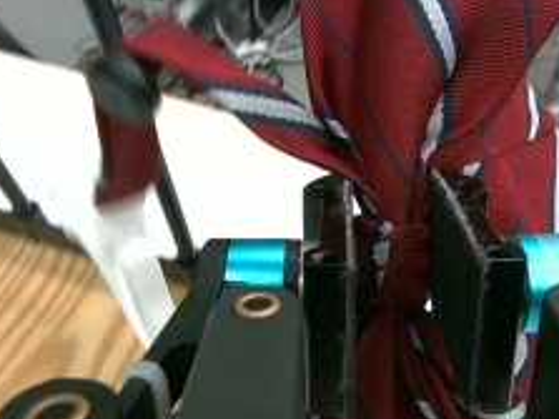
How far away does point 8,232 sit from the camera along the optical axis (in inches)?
11.62

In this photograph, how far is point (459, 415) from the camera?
0.315 ft

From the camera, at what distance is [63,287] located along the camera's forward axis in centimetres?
27.5

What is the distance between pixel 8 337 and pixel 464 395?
23.5 centimetres

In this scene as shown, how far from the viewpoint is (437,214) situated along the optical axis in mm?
93

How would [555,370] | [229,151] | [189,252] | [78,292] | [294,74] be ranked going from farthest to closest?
[294,74] → [229,151] → [78,292] → [189,252] → [555,370]

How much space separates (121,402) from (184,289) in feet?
0.67

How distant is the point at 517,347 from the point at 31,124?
1.148ft

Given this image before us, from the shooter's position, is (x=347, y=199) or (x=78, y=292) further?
(x=78, y=292)

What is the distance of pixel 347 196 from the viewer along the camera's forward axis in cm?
9.7

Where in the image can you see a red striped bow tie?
[414,11]

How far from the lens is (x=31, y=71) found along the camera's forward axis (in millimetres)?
405

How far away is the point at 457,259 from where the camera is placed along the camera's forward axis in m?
0.08

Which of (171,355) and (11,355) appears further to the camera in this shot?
(11,355)

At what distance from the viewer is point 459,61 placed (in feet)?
0.31

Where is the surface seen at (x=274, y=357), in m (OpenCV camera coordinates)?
(0.000, 0.016, 0.060)

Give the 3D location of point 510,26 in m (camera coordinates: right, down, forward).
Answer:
(0.041, -0.032, 0.092)

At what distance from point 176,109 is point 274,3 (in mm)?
1260
